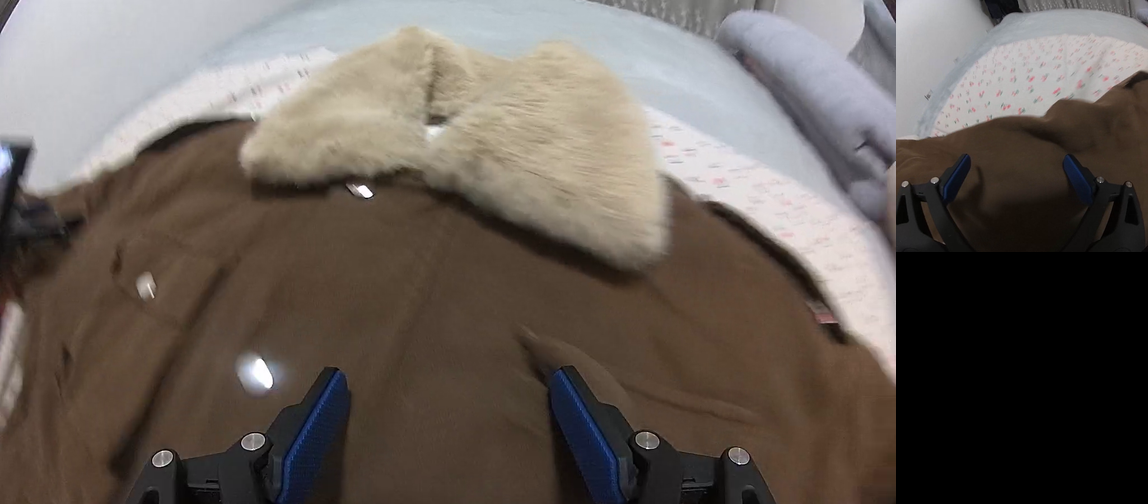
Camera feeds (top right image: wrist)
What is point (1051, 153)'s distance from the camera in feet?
0.369

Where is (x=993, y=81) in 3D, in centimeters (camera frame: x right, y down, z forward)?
(-6.5, -10.3, 25.3)

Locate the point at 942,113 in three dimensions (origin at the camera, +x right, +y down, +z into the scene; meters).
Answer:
(-0.203, -0.031, 0.257)

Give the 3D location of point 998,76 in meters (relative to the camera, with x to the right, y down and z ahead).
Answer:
(-0.053, -0.115, 0.256)

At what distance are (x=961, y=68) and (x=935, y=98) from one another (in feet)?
0.517

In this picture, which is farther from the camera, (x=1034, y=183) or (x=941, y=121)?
(x=941, y=121)

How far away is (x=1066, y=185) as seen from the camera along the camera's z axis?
3.64 inches

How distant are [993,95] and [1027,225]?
0.218 metres

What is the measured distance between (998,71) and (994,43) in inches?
11.43

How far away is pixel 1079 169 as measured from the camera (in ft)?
0.268

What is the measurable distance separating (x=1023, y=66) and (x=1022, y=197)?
0.832ft

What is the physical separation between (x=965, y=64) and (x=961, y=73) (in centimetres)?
6.7

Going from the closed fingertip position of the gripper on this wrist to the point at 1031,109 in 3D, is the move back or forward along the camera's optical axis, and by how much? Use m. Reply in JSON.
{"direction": "forward", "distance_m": 0.047}

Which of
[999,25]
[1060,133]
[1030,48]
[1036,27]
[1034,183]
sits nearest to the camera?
[1034,183]

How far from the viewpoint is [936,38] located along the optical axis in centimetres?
69.3

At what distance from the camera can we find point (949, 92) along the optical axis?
299 mm

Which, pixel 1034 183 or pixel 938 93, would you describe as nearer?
pixel 1034 183

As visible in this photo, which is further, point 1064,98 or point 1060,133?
point 1064,98

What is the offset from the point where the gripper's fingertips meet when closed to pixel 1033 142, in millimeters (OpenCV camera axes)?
(19, -16, -11)

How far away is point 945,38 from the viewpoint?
0.785m

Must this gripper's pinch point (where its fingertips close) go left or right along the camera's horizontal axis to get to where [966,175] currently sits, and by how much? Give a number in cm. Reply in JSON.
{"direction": "left", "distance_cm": 4.6}

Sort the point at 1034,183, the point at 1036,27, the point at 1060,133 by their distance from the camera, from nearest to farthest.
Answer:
the point at 1034,183, the point at 1060,133, the point at 1036,27

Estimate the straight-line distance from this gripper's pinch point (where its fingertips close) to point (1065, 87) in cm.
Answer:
13.3

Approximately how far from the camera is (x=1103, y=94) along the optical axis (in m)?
0.150

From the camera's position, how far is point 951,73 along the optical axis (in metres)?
0.392

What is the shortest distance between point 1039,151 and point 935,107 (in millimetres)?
334

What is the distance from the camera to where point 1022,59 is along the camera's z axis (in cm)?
26.9
